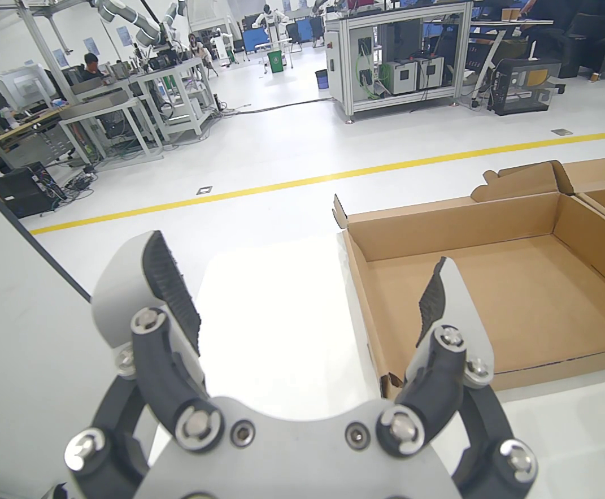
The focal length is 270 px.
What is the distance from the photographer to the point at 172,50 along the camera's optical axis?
3.228 m

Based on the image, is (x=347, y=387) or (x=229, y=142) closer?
(x=347, y=387)

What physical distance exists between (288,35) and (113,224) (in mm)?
6099

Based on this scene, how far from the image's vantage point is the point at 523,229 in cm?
39.2

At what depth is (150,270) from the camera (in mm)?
87

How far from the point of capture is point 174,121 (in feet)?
11.368

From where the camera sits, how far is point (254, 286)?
42.2 cm

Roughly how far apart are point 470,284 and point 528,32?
366.0 centimetres

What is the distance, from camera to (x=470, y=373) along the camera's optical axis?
7.6 cm

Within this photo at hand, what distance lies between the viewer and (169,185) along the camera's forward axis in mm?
2506

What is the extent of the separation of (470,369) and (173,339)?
3.42 inches

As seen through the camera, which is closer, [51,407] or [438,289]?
[438,289]

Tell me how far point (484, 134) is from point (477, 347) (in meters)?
2.769

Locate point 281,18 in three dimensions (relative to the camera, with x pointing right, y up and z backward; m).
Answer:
(-0.429, 4.728, -5.289)

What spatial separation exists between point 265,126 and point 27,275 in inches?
128.60

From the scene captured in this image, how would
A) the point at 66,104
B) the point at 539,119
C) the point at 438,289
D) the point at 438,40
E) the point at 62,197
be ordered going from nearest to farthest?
the point at 438,289, the point at 539,119, the point at 62,197, the point at 438,40, the point at 66,104

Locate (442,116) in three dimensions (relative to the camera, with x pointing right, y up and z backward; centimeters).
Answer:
(137.5, 131.3, -260.6)

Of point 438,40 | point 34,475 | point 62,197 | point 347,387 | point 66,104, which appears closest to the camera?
point 347,387

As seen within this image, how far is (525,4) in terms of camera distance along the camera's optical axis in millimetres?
2277

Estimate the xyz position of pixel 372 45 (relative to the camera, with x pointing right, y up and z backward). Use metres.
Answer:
(0.697, 2.027, -2.593)

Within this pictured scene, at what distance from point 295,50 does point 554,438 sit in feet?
25.063

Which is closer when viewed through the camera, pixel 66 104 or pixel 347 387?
pixel 347 387

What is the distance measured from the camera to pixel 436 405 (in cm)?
6.5
